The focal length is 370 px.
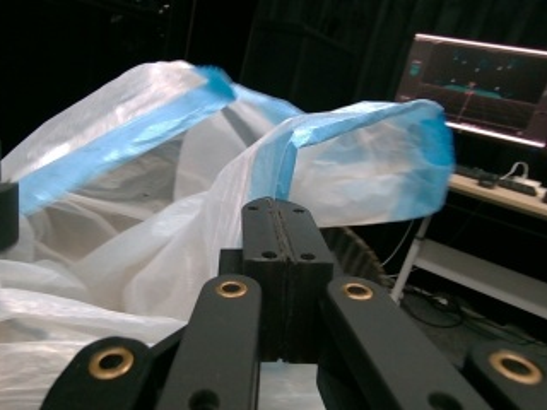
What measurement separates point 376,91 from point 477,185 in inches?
32.55

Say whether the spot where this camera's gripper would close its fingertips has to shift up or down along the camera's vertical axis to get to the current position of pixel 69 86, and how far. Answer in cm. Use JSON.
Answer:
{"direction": "up", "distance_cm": 42.2}

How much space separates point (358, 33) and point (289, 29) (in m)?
0.70

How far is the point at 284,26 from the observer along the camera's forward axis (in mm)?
1444

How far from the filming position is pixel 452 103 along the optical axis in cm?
163.1

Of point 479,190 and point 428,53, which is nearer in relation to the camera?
point 479,190

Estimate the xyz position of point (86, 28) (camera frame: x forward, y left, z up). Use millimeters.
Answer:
(1192, 630, 597)

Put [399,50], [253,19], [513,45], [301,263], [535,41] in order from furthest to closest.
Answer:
1. [399,50]
2. [535,41]
3. [513,45]
4. [253,19]
5. [301,263]

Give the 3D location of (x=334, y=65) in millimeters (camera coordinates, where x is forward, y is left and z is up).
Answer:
(1729, -274, 639)

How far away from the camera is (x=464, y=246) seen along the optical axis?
1836mm

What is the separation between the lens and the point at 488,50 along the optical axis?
1550 millimetres

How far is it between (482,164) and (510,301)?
1.982ft

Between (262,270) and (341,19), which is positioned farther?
(341,19)

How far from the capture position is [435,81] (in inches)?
64.72

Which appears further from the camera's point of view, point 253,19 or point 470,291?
point 470,291

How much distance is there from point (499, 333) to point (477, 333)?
0.12 m

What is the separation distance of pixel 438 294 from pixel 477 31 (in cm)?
128.5

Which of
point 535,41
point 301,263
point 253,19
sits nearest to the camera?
point 301,263

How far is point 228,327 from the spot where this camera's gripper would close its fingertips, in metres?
0.06

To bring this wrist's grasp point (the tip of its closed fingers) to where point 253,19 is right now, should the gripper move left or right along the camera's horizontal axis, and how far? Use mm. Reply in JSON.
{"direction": "left", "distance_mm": 69}

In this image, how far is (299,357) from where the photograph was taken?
81mm

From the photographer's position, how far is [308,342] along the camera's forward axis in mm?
81

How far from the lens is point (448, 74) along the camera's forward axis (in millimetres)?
1618

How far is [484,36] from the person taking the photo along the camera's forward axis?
5.698 ft

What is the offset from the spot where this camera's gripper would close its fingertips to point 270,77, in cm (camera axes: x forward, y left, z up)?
(139.7, 1.2, 52.3)

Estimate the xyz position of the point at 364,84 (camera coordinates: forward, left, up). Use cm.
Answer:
(200.6, -47.7, 63.6)

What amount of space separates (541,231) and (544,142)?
1.298 feet
